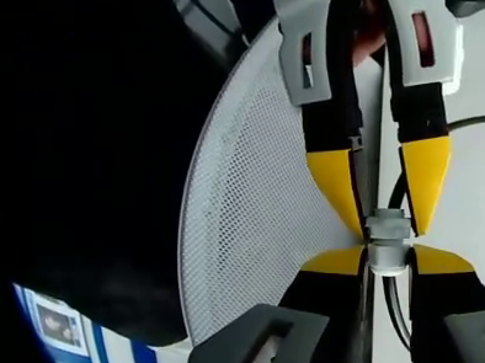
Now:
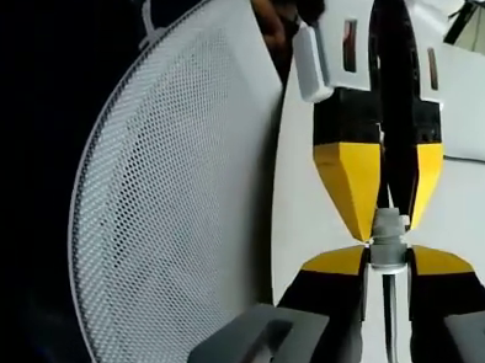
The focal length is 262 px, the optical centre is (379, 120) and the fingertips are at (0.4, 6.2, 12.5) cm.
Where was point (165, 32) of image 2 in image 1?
[239, 63]
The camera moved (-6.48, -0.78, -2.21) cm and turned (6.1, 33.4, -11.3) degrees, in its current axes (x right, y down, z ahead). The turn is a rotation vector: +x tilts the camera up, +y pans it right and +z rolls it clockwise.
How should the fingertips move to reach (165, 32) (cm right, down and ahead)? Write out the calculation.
Match in image 1: (239, 63)
Lens distortion: too large to triangulate
Estimated depth ≈ 15.5 cm
Right of the camera ≈ -18.0 cm
Down from the camera ≈ -7.4 cm
Offset = (right, down, depth) − fingertips = (-18.0, -7.4, 15.5) − (0.4, 6.2, 12.5) = (-18.4, -13.6, 3.0) cm
Between the fingers? no
